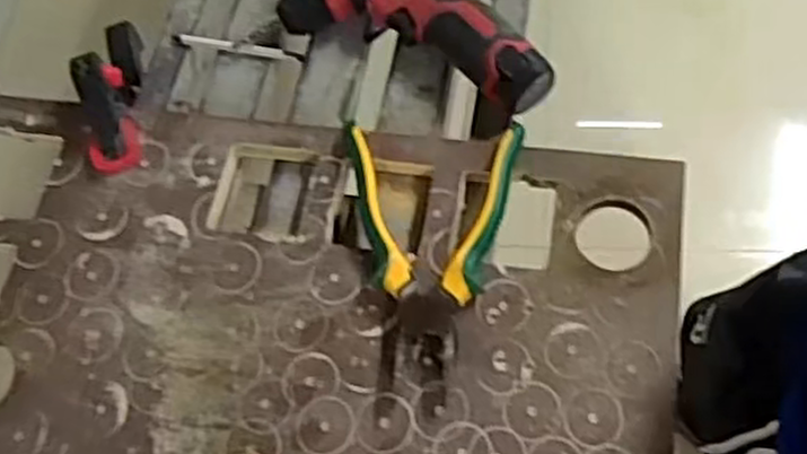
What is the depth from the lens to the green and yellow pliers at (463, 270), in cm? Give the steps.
Edge pixels: (520, 124), (385, 372)
Real size parallel to the image plane ≈ 18.8 cm
Apparent size = √((520 - 385)² + (372 - 124)²) = 282 px
Focal length ≈ 860 px
Distance = focal length · real size / apparent size = 860 · 18.8 / 282 = 57.3 cm
